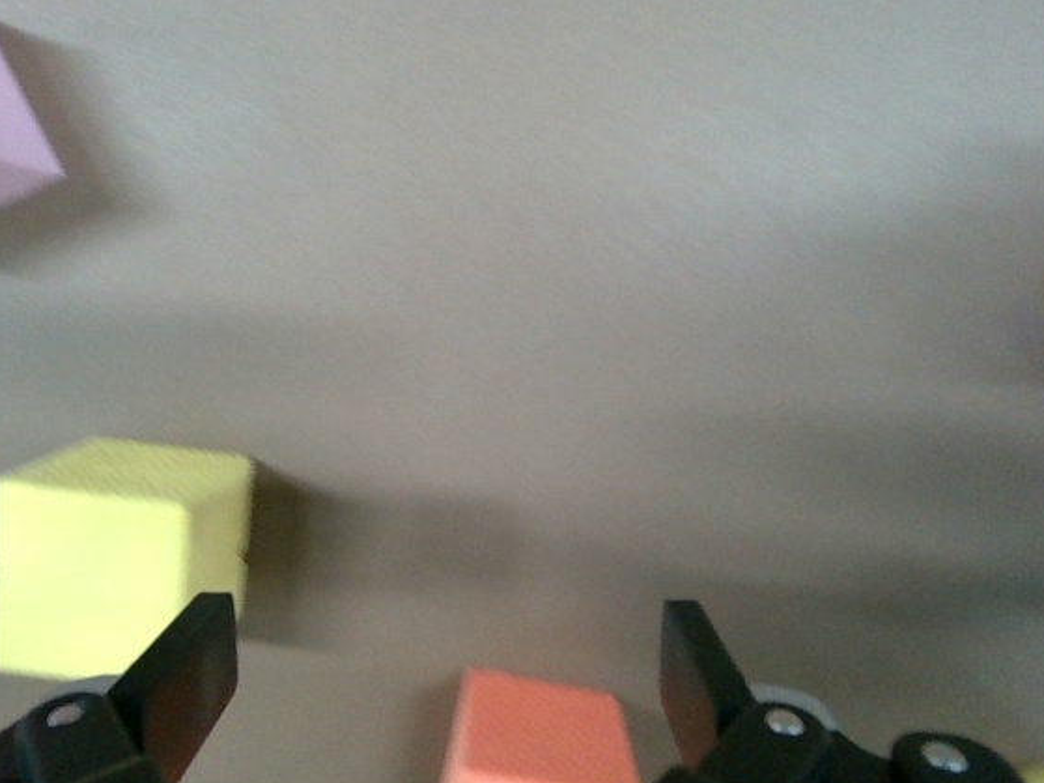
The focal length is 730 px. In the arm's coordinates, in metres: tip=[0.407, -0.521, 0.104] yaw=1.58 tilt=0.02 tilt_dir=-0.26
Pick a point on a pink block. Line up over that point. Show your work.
Pink block: pixel (533, 742)
Where the gripper would land: (469, 496)
Gap right in the picture ≈ 0.021 m
Gap up in the picture ≈ -0.076 m
Picture right, in the arm's axes = (cos(yaw), sin(yaw)) = (cos(1.58), sin(1.58)) = (-0.009, 1.000)
Picture up, in the arm's axes = (-sin(yaw), cos(yaw)) = (-1.000, -0.009)
Move = gap right * picture right + gap up * picture up = 0.021 * (-0.009, 1.000) + (-0.076) * (-1.000, -0.009) = (0.076, 0.022) m
Goal = tip + move = (0.407, -0.521) + (0.076, 0.022) = (0.483, -0.499) m
Distance to move = sqrt(0.076^2 + 0.022^2) = 0.079 m
Lined up before moving (within 0.02 m)? 0.079 >= 0.02, so no
